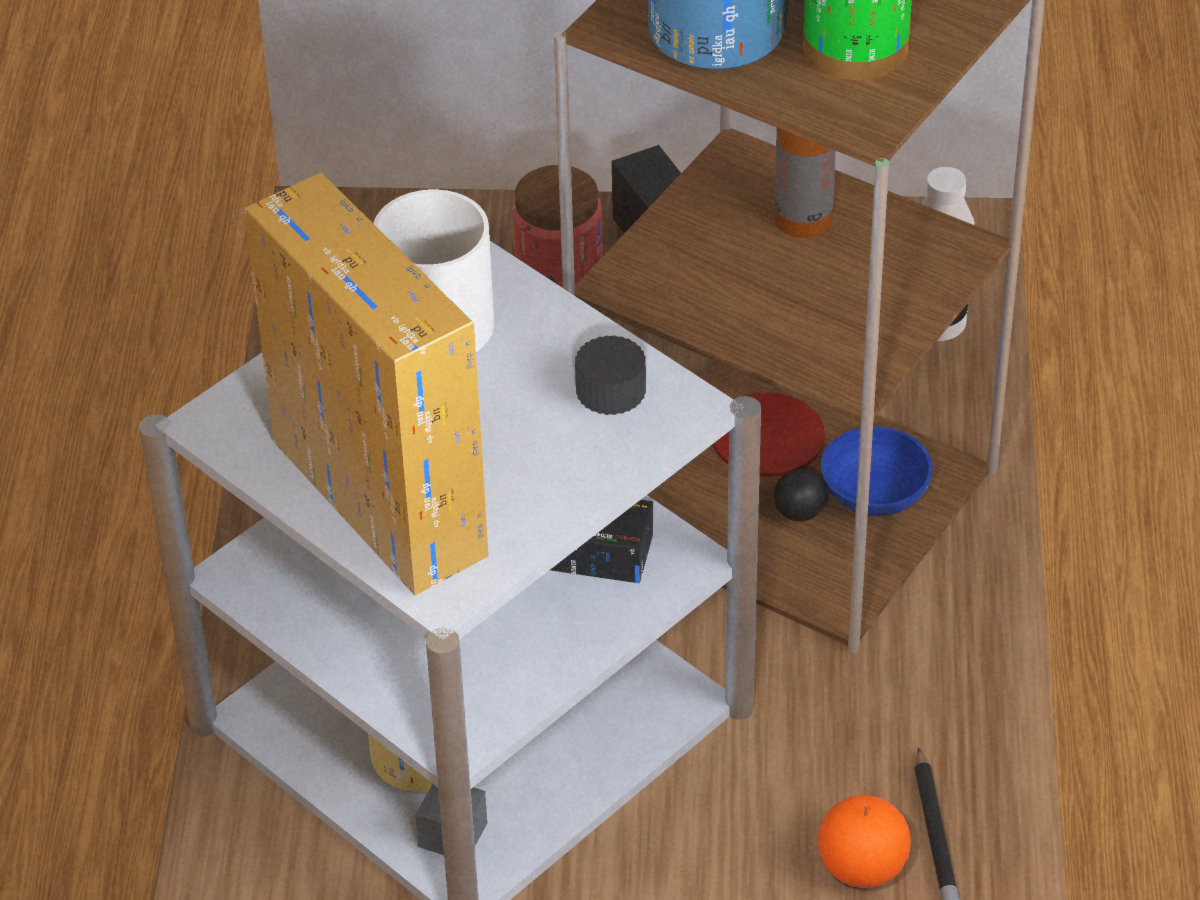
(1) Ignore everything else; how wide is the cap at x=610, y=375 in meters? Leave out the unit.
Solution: 0.05
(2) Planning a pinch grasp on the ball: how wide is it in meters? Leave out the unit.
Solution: 0.04
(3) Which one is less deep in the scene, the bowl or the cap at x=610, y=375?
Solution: cap
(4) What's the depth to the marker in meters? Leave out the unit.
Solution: 2.26
